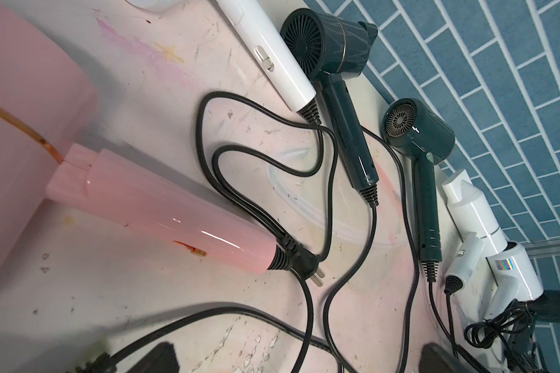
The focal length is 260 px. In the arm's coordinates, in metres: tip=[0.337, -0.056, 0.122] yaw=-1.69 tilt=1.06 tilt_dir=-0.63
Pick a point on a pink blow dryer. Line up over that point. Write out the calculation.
Pink blow dryer: pixel (17, 94)
Spot straight below the gripper: (192, 331)
Error right in the image ≈ -0.103 m
Error up in the image ≈ 0.086 m
Image right, in the arm's axes = (cos(yaw), sin(yaw)) = (cos(-1.69), sin(-1.69)) = (-0.119, -0.993)
Image up, in the arm's axes = (-sin(yaw), cos(yaw)) = (0.993, -0.119)
Move = error right * image right + error up * image up = -0.103 * (-0.119, -0.993) + 0.086 * (0.993, -0.119) = (0.098, 0.092) m
Target = tip + move = (0.337, -0.056) + (0.098, 0.092) = (0.435, 0.036) m
Length of the move = sqrt(0.098^2 + 0.092^2) = 0.134 m
Already lined up (within 0.02 m)? 0.134 >= 0.02, so no
